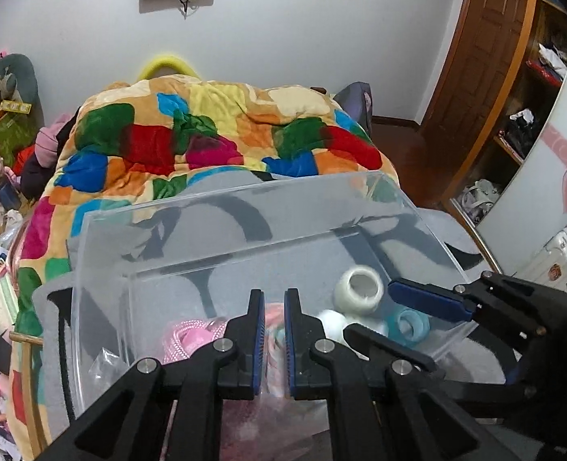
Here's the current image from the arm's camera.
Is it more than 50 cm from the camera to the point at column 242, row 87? Yep
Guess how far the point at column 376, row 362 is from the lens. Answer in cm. About 7.1 cm
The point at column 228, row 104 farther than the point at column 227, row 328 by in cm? About 55.6 cm
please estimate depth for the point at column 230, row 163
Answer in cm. About 57.3 cm
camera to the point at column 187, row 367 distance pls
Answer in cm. About 6.8 cm
